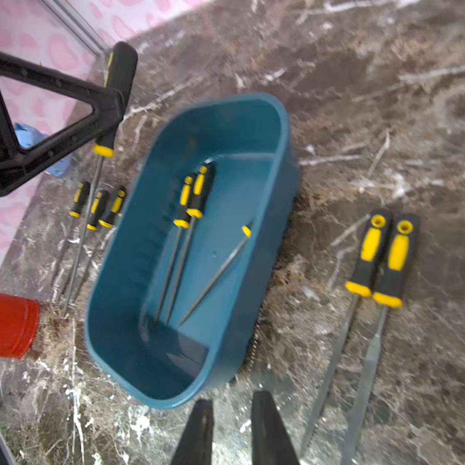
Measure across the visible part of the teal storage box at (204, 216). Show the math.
Real span ≈ 24.4 cm
Opposite edges: (142, 401), (246, 94)
Apparent span = √((246 - 142)² + (401 - 94)²) = 324 px
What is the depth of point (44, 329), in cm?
44.1
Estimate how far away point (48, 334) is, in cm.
42.9
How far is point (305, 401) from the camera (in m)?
0.21
